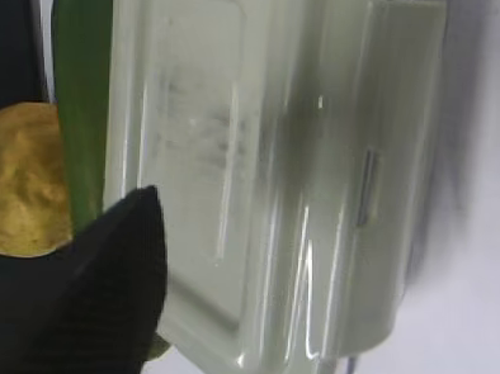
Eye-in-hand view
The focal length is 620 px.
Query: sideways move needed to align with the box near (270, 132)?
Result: left 1.4 centimetres
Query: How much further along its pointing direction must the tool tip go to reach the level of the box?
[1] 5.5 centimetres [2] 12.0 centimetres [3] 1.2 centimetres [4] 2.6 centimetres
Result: [4] 2.6 centimetres
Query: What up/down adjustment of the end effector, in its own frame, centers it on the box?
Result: up 0.7 centimetres
